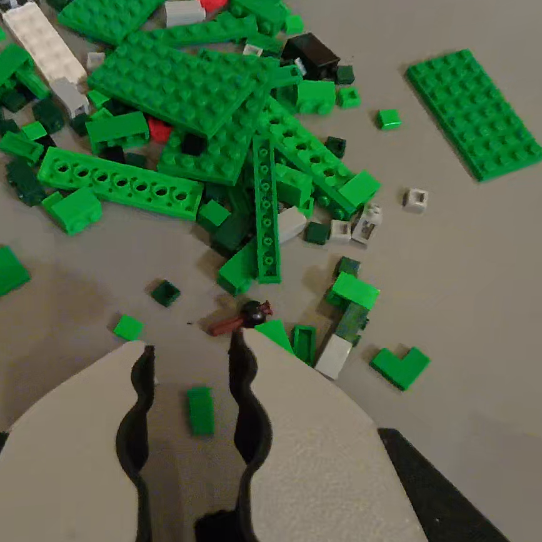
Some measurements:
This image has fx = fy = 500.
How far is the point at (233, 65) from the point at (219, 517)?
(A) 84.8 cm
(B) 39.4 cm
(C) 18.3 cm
(C) 18.3 cm
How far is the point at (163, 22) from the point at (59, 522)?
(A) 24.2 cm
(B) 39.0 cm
(A) 24.2 cm
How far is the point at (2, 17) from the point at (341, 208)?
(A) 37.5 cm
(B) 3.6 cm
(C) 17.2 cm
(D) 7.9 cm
(C) 17.2 cm
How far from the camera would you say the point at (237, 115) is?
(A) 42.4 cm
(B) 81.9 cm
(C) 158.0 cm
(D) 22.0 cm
(D) 22.0 cm
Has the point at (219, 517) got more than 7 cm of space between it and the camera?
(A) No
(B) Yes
(B) Yes
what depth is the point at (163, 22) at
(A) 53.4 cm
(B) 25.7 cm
(B) 25.7 cm
